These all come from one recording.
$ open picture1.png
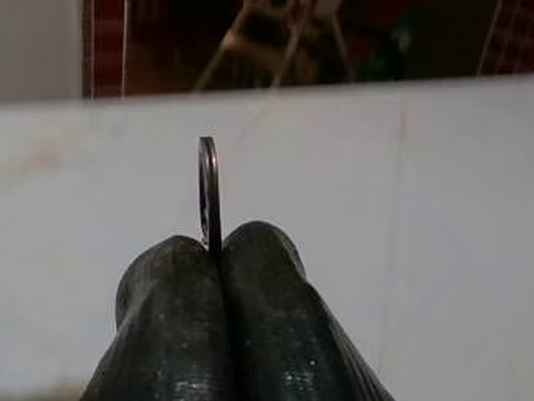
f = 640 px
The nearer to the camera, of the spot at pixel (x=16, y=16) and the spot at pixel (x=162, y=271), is the spot at pixel (x=162, y=271).
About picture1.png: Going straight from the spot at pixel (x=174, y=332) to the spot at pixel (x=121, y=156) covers 0.332 meters.
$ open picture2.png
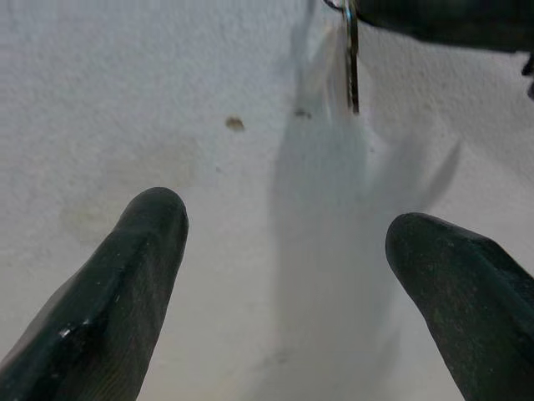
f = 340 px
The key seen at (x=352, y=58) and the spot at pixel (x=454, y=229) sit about 0.096 meters from each other.
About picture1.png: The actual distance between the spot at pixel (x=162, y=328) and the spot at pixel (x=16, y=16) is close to 0.920 meters.
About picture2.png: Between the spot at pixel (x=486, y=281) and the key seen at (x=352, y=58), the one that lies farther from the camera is the key seen at (x=352, y=58).
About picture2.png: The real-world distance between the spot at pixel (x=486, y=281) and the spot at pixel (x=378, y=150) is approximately 0.120 meters.
